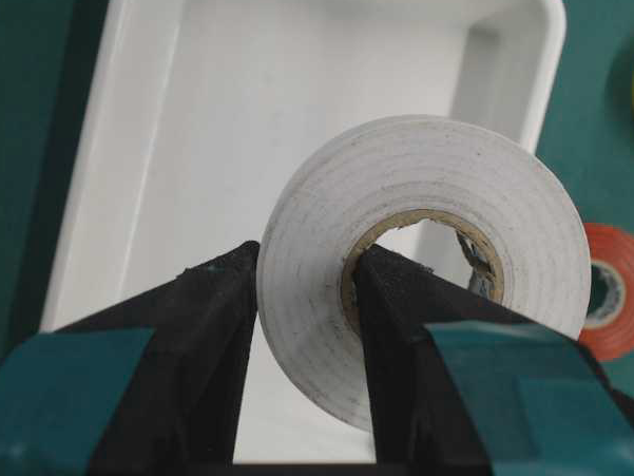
1. Give me the range from the camera to the point at x=565, y=62. [cm]
37.4 cm
2. How far apart are the point at x=588, y=216 and the point at x=565, y=62 in real space, point to point in cm?
8.6 cm
3. Estimate the distance between the camera and the point at x=287, y=148. [cm]
38.1 cm
4. Looking at this photo, what's the depth of the point at x=216, y=436 in cm?
12.4 cm
5. Ranking the point at x=514, y=412 and the point at x=82, y=307 by distance from the camera, which comes out farther?
The point at x=82, y=307
